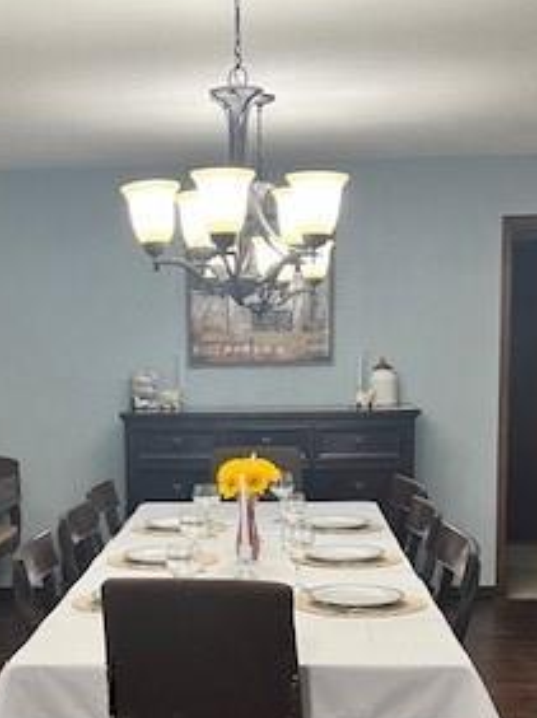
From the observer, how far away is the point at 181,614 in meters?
2.33

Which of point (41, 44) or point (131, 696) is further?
point (41, 44)

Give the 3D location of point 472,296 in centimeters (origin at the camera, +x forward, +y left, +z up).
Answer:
(667, -111, 33)

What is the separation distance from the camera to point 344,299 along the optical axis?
6.68 metres

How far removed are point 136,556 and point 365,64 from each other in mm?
1910

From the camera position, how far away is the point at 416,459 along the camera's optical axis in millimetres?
6645

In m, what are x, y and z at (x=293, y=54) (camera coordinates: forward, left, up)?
(4.15, -0.08, 1.01)

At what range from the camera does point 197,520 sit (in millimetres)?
4231

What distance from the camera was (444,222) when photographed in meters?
6.67

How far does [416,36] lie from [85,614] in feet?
6.90

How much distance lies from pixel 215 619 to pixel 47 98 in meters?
2.98

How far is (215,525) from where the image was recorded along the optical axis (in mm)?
4286

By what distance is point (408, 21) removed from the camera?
12.3 feet

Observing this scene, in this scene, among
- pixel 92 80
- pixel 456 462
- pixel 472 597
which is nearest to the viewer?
pixel 472 597

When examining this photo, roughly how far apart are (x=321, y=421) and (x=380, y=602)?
10.8 ft

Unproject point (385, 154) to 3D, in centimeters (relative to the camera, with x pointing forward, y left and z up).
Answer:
(646, -61, 106)

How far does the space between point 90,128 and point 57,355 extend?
168 centimetres

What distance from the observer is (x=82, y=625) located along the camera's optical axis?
2948mm

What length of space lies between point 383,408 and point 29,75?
284 cm

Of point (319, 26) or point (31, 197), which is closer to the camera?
point (319, 26)

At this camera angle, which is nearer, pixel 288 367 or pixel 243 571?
pixel 243 571

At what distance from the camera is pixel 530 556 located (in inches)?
308

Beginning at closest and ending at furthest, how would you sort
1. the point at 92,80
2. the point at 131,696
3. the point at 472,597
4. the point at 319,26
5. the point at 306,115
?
the point at 131,696 < the point at 472,597 < the point at 319,26 < the point at 92,80 < the point at 306,115
